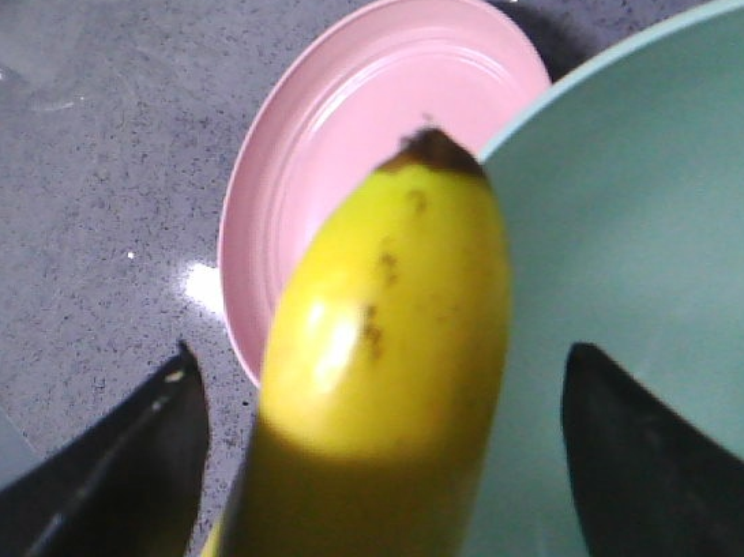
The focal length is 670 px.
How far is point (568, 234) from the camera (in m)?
0.195
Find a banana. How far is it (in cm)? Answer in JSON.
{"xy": [387, 342], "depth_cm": 8.8}
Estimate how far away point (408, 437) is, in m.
0.088
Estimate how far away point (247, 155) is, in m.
0.374
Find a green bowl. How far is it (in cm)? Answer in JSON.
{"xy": [647, 181], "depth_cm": 18.3}
